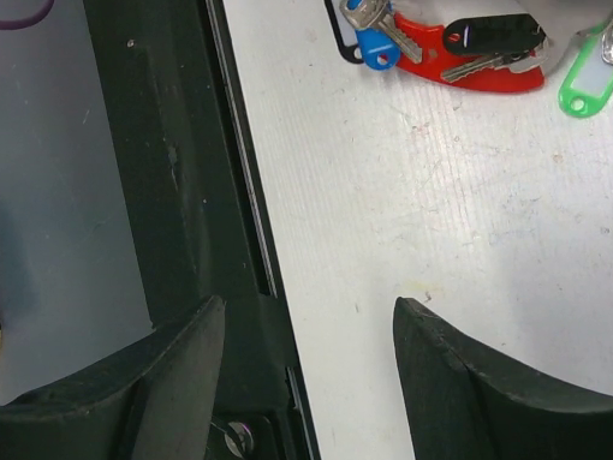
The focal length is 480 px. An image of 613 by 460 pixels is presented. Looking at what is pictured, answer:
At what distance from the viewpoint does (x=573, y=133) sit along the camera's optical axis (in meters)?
0.238

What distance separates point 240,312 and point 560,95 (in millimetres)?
262

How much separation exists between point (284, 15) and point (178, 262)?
0.214 metres

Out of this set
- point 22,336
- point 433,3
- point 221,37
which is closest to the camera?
point 433,3

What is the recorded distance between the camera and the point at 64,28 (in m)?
0.476

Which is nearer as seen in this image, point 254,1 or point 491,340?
point 491,340

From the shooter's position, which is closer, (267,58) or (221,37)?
(267,58)

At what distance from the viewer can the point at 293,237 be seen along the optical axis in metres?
0.339

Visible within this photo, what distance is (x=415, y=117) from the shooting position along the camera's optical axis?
284 millimetres

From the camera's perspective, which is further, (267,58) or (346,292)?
(267,58)

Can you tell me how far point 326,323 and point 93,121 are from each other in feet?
1.002

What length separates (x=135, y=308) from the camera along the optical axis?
1.460ft

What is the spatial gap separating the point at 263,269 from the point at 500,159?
0.611ft

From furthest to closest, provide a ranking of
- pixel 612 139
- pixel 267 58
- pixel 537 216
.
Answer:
1. pixel 267 58
2. pixel 537 216
3. pixel 612 139

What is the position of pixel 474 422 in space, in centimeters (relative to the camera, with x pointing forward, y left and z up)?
(7.5, -2.7, -3.1)

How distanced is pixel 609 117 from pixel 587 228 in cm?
5.6

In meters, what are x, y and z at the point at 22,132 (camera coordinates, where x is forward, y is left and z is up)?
(0.534, 0.317, 0.108)

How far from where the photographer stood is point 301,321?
34.1cm

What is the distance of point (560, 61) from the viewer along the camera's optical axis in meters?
0.240

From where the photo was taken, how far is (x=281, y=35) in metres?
0.334

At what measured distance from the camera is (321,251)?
12.89 inches

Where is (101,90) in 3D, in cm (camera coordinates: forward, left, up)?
(44.8, 19.1, 13.0)

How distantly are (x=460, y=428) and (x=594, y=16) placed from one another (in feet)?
0.761
